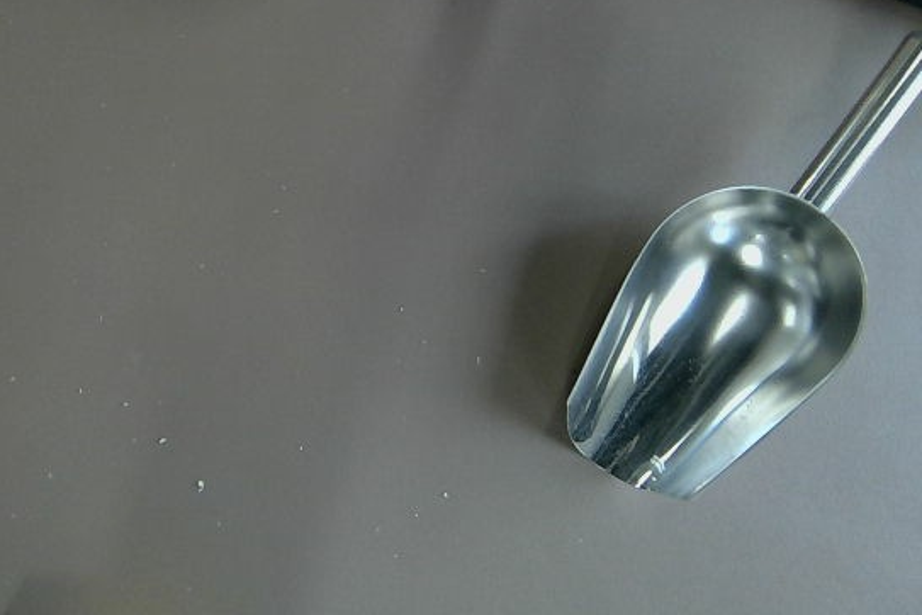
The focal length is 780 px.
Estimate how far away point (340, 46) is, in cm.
39.8
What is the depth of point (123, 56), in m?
0.395
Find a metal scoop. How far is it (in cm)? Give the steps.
Location: (736, 316)
Endpoints: (707, 194), (847, 351)
Span in pixels = √((847 − 707)² + (351 − 194)²) = 210 px
Real span ≈ 9.0 cm
Depth = focal length × real span ÷ span in pixels = 780 × 9.0 ÷ 210 = 33.4 cm
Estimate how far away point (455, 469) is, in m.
0.365
